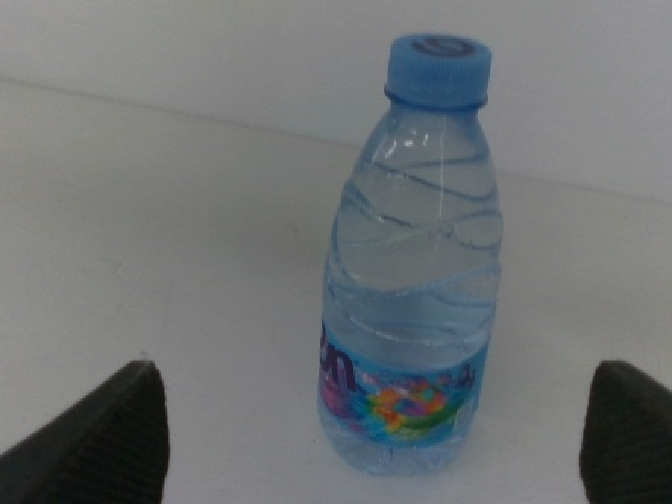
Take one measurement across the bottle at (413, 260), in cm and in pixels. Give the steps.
Actual span: about 15.8 cm
Edge pixels: (387, 473), (441, 35)
Span in the image = sqrt((441 - 387)^2 + (473 - 35)^2) = 441 px
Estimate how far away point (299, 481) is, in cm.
26.0
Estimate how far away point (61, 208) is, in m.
0.432
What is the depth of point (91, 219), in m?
0.423
